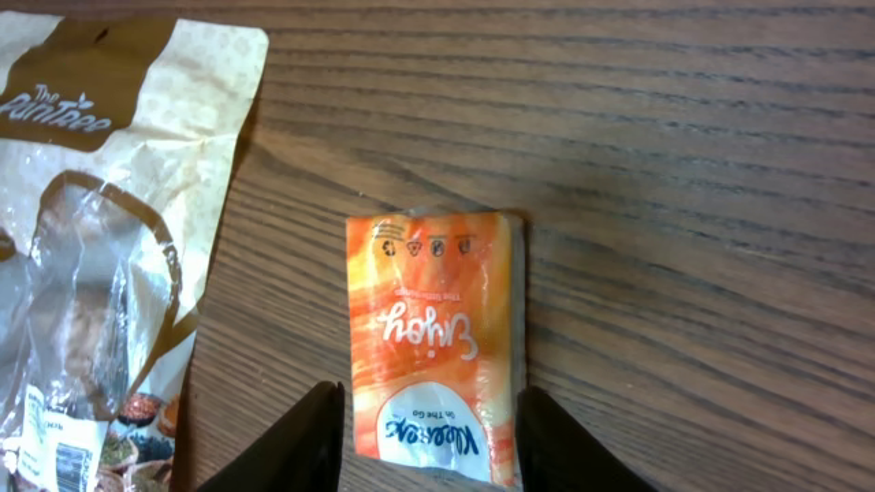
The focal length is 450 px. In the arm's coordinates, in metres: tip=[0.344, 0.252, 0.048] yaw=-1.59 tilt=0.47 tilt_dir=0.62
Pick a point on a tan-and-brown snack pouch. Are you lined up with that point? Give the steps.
Tan-and-brown snack pouch: at (129, 89)
Where the gripper would land: (460, 369)
Error right in the image ≈ -0.137 m
Error up in the image ≈ 0.088 m
Image right, in the arm's axes = (cos(yaw), sin(yaw)) = (cos(-1.59), sin(-1.59)) = (-0.019, -1.000)
Image up, in the arm's axes = (-sin(yaw), cos(yaw)) = (1.000, -0.019)
Move = error right * image right + error up * image up = -0.137 * (-0.019, -1.000) + 0.088 * (1.000, -0.019) = (0.091, 0.135) m
Goal = tip + move = (0.344, 0.252) + (0.091, 0.135) = (0.435, 0.387) m
Length of the move = sqrt(0.091^2 + 0.135^2) = 0.163 m
Lined up (within 0.02 m)? 0.163 >= 0.02, so no
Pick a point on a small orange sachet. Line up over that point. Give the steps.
Small orange sachet: at (432, 265)
Where the gripper would land: (460, 369)
Error right in the image ≈ -0.009 m
Error up in the image ≈ 0.027 m
Image right, in the arm's axes = (cos(yaw), sin(yaw)) = (cos(-1.59), sin(-1.59)) = (-0.019, -1.000)
Image up, in the arm's axes = (-sin(yaw), cos(yaw)) = (1.000, -0.019)
Move = error right * image right + error up * image up = -0.009 * (-0.019, -1.000) + 0.027 * (1.000, -0.019) = (0.027, 0.008) m
Goal = tip + move = (0.344, 0.252) + (0.027, 0.008) = (0.371, 0.260) m
Length of the move = sqrt(0.027^2 + 0.008^2) = 0.028 m
Lined up already (within 0.02 m)? 0.028 >= 0.02, so no
